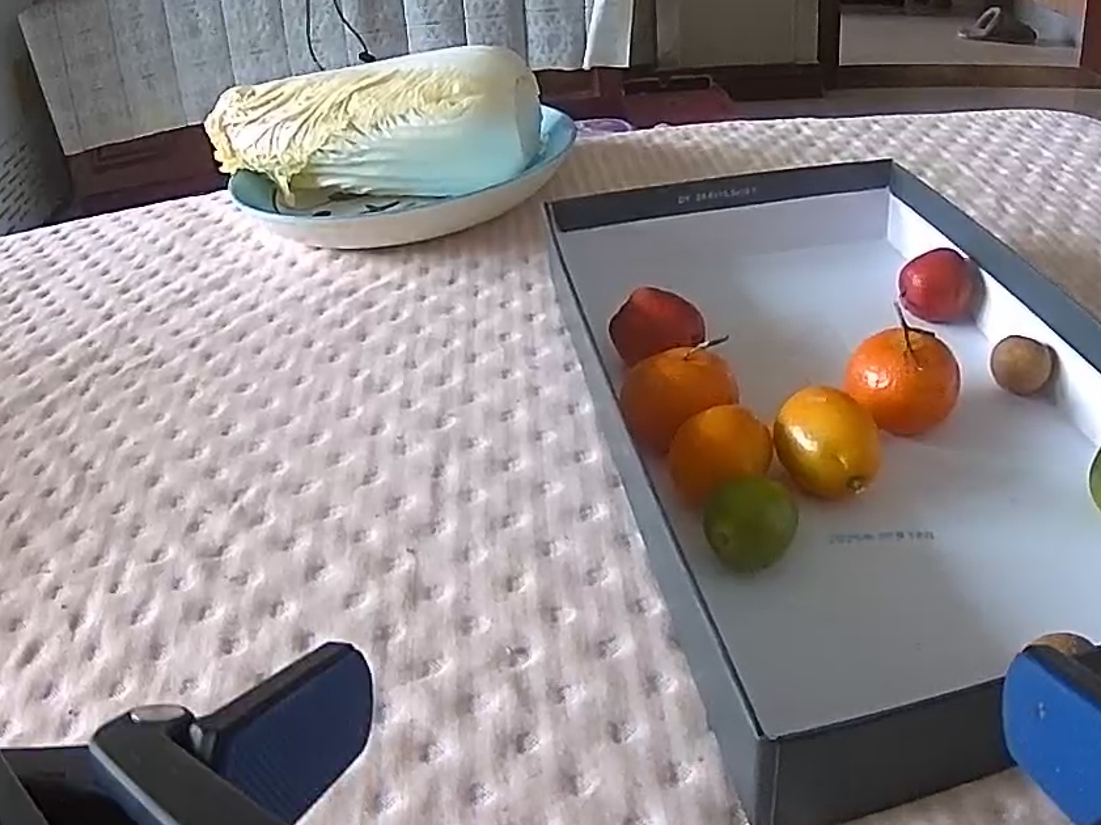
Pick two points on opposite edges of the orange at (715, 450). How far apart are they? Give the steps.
True size ≈ 3.3 cm
Opposite edges: (670, 473), (765, 426)
Apparent size = √((765 - 670)² + (473 - 426)²) = 106 px
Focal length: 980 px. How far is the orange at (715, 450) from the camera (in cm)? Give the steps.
Depth = focal length × true size / apparent size = 980 × 3.3 / 106 = 30.5 cm
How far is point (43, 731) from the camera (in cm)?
23.1
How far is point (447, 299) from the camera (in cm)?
44.3
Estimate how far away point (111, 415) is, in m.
0.368
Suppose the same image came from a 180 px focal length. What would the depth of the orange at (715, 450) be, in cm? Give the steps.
Depth = focal length × true size / apparent size = 180 × 3.3 / 106 = 5.6 cm
